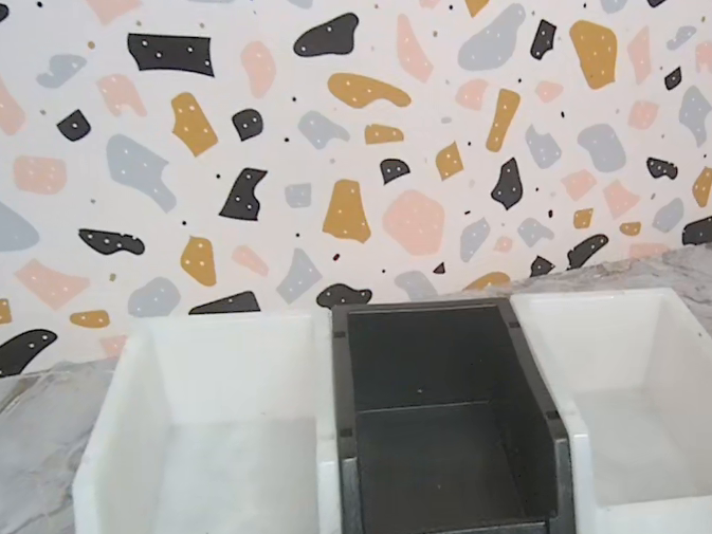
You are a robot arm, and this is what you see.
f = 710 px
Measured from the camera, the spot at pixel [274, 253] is 62 centimeters away.
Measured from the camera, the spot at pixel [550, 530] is 36 centimeters away.
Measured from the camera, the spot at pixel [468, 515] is 41 centimeters away.
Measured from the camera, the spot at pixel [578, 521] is 35 centimeters away.
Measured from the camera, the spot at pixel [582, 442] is 36 centimeters away.
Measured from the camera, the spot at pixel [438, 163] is 62 centimeters away.
